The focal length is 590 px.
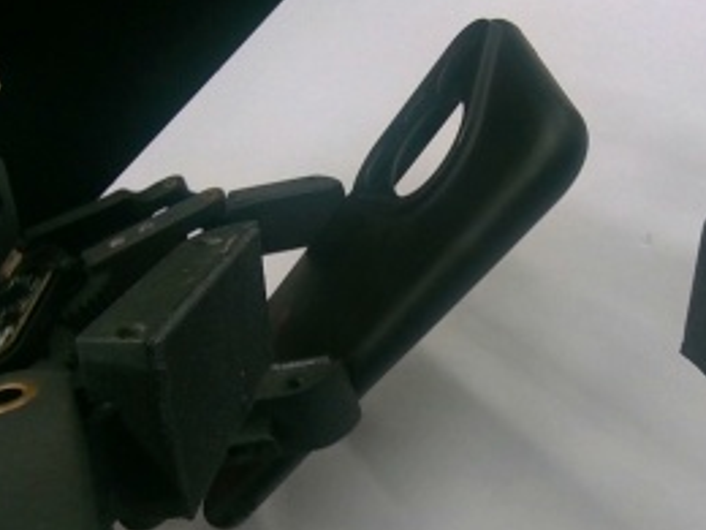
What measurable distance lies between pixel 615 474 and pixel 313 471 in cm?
12.5

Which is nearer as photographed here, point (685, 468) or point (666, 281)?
point (685, 468)

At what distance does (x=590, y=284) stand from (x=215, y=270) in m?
0.175

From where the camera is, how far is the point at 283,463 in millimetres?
173

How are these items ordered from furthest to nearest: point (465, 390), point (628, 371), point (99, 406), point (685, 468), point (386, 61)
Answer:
point (386, 61) > point (465, 390) > point (628, 371) > point (685, 468) > point (99, 406)

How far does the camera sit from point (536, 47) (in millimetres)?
313

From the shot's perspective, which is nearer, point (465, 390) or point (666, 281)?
point (666, 281)

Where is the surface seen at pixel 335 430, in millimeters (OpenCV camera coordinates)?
(-4, 40, 143)

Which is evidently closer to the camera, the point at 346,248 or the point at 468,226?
the point at 468,226

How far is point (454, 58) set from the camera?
0.530ft

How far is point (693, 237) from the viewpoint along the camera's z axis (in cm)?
20.7

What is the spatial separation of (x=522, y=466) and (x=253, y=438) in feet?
0.359

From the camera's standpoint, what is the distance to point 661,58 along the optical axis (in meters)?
0.260

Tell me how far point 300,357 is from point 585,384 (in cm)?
10.3

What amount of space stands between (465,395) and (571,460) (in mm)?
50

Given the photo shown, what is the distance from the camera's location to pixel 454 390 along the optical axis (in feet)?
0.766

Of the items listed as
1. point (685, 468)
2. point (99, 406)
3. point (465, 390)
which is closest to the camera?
point (99, 406)

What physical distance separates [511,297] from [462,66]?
0.111 m

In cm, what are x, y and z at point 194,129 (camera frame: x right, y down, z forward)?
(-12.2, -10.7, 48.6)

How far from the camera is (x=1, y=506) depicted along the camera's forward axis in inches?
2.22

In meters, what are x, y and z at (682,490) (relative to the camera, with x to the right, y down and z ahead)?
(0.102, 0.070, 0.169)

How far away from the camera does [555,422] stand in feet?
0.666

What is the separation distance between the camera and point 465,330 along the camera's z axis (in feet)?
0.804
